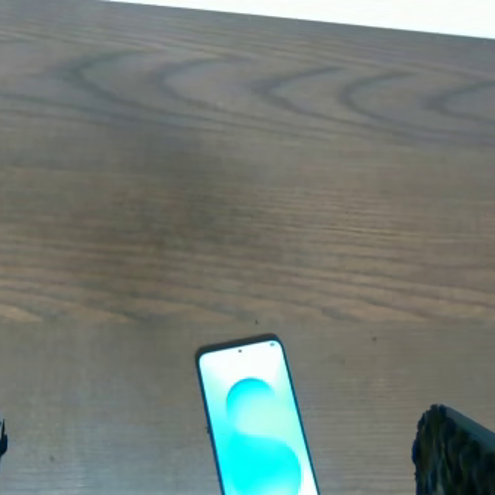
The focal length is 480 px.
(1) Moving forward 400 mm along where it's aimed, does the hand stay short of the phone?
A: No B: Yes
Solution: A
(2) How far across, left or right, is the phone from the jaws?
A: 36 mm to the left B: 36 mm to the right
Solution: B
